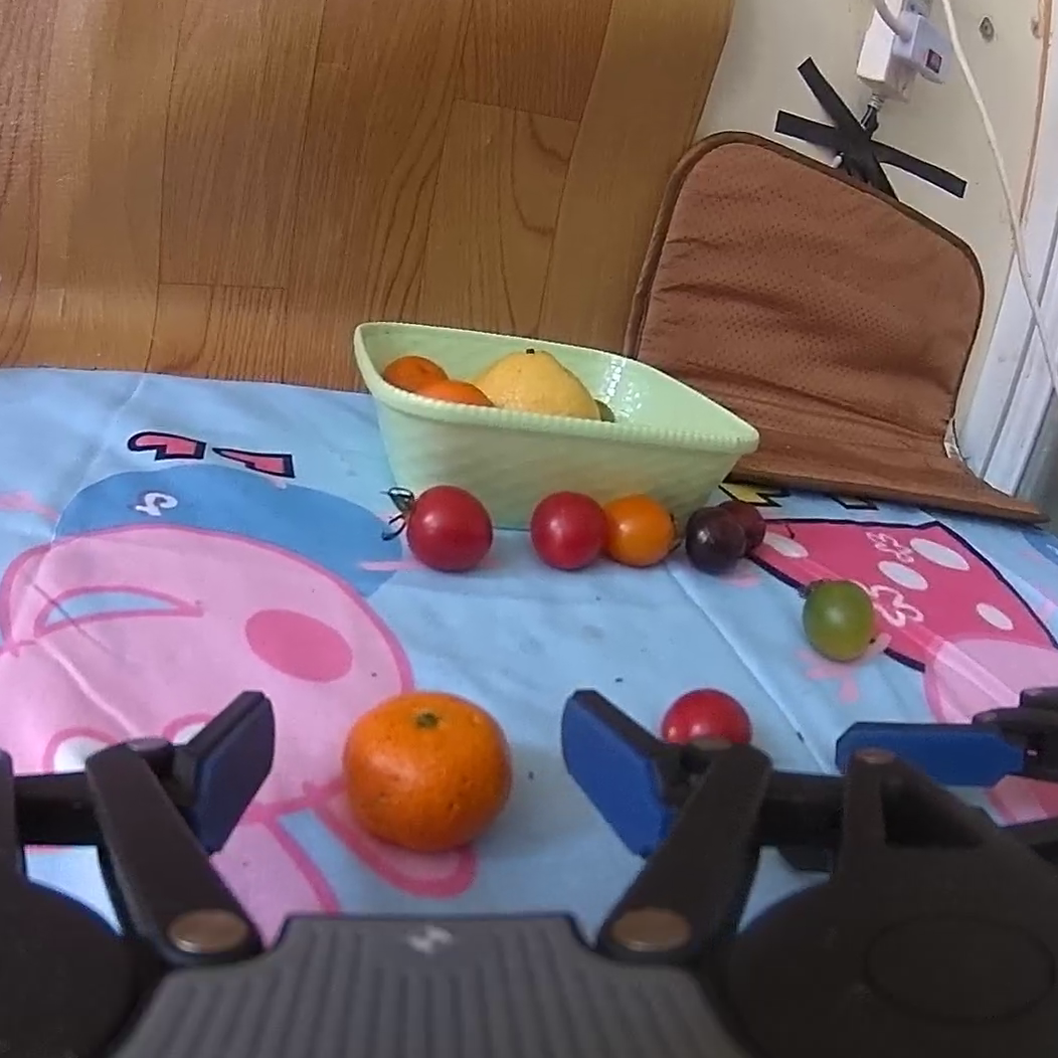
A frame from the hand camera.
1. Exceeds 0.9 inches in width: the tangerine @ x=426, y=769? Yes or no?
yes
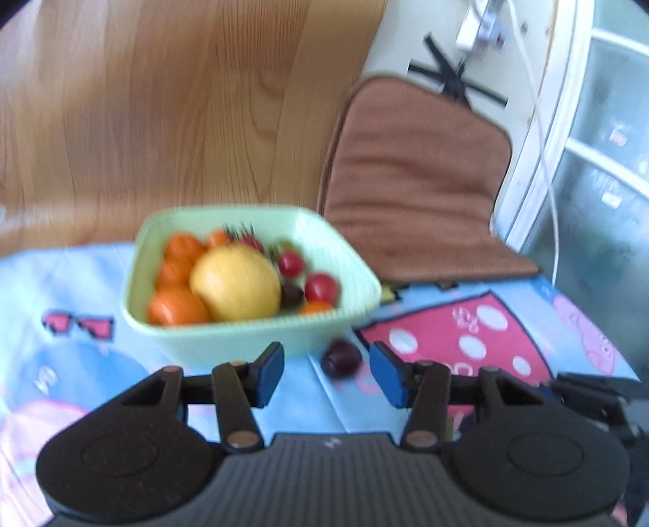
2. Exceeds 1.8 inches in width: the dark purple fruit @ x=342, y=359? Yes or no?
no
